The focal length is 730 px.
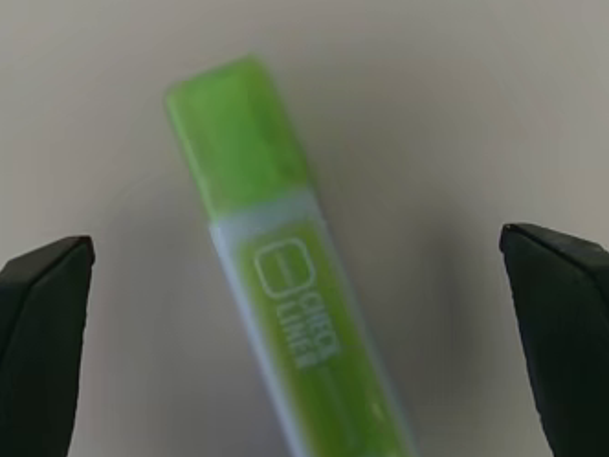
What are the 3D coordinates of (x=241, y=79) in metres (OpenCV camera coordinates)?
(-0.015, -0.035, 0.171)

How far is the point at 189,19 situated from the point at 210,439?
0.109m

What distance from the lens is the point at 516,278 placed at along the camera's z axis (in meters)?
0.122

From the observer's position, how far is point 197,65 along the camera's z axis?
7.45 inches

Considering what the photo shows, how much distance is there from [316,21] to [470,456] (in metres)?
0.115

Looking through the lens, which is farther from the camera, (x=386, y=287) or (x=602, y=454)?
(x=386, y=287)

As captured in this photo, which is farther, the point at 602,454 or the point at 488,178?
the point at 488,178

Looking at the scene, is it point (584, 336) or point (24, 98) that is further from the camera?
point (24, 98)

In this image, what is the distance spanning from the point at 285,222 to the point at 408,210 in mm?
36

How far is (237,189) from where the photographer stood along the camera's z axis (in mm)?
164

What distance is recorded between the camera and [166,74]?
0.189 meters

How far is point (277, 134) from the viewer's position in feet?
0.551

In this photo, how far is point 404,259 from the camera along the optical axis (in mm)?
180

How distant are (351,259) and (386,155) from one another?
0.091ft

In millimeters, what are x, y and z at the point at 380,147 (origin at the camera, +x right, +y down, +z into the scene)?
(19, -20, 184)

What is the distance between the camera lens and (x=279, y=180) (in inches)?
6.47

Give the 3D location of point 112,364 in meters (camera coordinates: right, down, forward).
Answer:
(-0.048, 0.034, 0.177)

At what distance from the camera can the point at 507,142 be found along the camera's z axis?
0.603 feet

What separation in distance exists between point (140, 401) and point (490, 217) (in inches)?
3.82

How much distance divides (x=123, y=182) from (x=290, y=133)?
47 millimetres

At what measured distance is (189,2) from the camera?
0.632 ft
